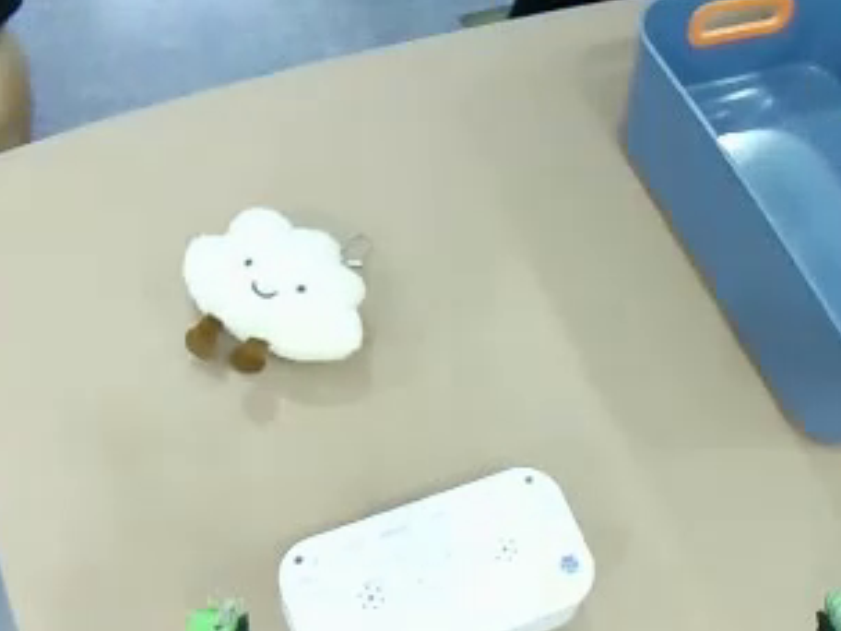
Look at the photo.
So how far away from us is the plush toy near (272, 286) in this picture?
[1] 49.5 cm
[2] 91.8 cm
[3] 170.2 cm
-> 1
Give me the width of the plush toy near (272, 286), please.
[1] 14.2 cm
[2] 9.2 cm
[3] 5.9 cm
-> 2
